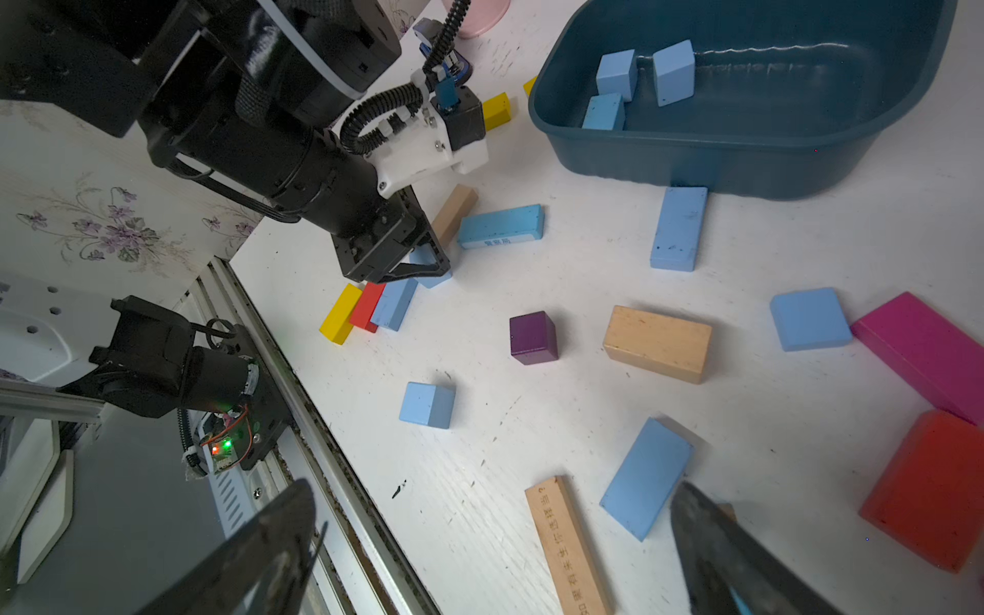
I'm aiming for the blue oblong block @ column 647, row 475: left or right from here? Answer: Pretty sure it's right.
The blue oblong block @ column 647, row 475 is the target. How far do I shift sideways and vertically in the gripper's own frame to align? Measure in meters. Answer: Move the gripper 0.092 m to the right and 0.091 m down.
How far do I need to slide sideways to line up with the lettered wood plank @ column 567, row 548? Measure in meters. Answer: 0.044 m to the right, more or less.
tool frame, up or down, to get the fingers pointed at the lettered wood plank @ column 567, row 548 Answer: You'd move down.
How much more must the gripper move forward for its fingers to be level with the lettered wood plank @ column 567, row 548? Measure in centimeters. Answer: The lettered wood plank @ column 567, row 548 is 6.6 cm ahead.
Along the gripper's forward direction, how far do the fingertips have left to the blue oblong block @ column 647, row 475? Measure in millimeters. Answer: Roughly 82 mm ahead of the tips.
